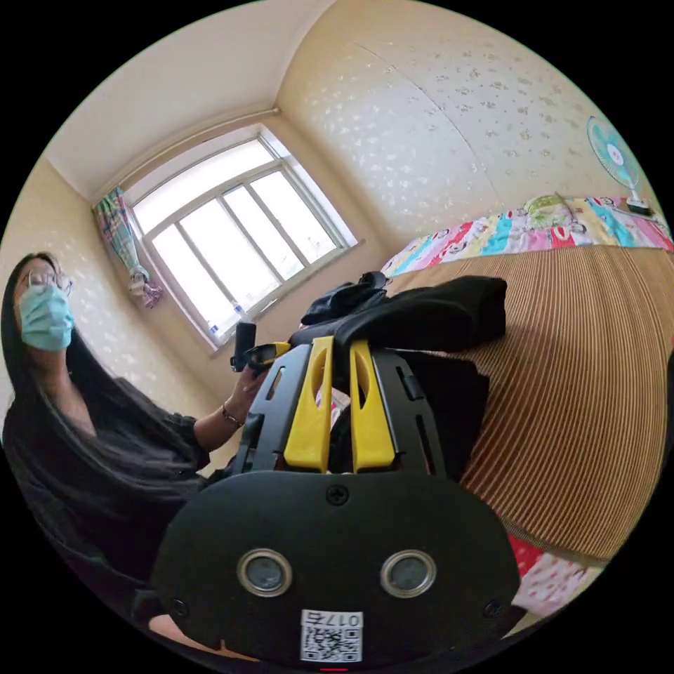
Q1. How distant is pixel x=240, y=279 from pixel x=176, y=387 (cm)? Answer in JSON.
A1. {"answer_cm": 112.2}

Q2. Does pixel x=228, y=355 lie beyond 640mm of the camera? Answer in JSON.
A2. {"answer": true}

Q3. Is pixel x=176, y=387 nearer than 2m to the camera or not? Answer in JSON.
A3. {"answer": true}

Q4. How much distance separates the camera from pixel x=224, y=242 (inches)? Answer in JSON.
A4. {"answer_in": 62.9}

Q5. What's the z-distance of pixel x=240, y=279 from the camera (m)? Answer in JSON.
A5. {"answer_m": 1.694}

